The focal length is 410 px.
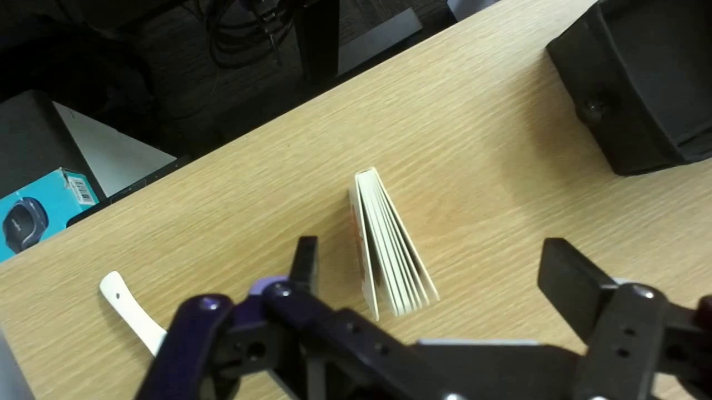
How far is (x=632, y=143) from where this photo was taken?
31.8 centimetres

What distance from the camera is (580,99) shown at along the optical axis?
0.337m

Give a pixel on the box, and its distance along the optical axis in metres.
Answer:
(606, 111), 0.321 metres

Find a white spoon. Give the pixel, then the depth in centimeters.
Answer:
[133, 311], 31.8 centimeters

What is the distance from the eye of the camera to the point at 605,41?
0.980 ft

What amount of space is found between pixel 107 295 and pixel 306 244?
0.833 feet

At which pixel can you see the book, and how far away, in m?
(384, 250), 0.236 m

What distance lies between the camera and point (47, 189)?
49.1 centimetres

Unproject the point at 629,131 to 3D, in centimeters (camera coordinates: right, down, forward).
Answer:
(21.1, -5.4, 31.4)

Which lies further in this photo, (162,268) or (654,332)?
(162,268)

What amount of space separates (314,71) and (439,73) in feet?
2.323

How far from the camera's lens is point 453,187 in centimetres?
34.7

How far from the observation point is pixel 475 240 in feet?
1.133

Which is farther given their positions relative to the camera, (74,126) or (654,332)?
(74,126)

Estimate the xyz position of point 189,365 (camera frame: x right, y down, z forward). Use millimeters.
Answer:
(-35, 34, 86)

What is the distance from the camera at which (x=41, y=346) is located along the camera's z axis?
31.7 centimetres

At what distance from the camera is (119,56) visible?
3.039 feet

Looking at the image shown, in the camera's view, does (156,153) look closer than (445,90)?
No

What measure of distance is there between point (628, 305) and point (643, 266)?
0.302 metres

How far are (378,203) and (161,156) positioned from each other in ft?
2.865
